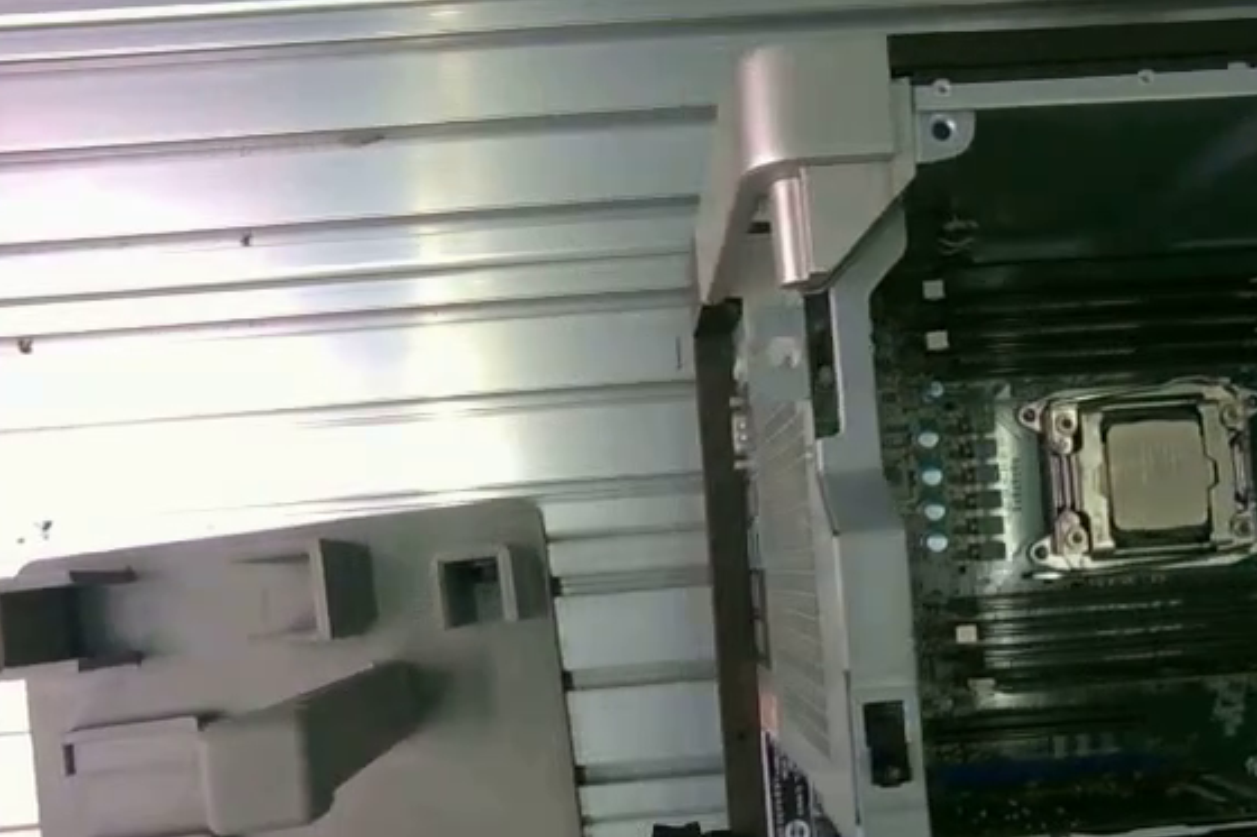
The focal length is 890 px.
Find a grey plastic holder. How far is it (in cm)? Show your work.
Pixel: (454, 764)
Edge pixels: (39, 825), (570, 753)
Apparent size = sqrt((570 - 39)**2 + (825 - 753)**2) = 536 px
Real size ~ 21.8 cm
Depth = focal length * real size / apparent size = 890 * 21.8 / 536 = 36.2 cm
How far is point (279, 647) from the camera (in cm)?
36.1
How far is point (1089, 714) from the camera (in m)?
0.356
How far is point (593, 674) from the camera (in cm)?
37.1
